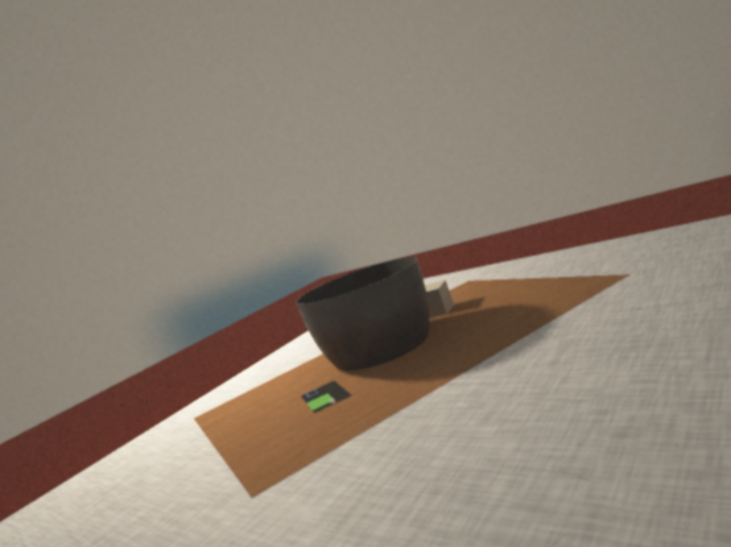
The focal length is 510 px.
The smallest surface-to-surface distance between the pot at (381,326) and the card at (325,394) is 3.0 cm.
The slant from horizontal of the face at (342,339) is 81°.
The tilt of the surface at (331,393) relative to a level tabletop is 0°.
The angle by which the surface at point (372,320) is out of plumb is 6°.
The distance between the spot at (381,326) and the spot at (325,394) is 12.3 cm.
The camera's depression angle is 8°.
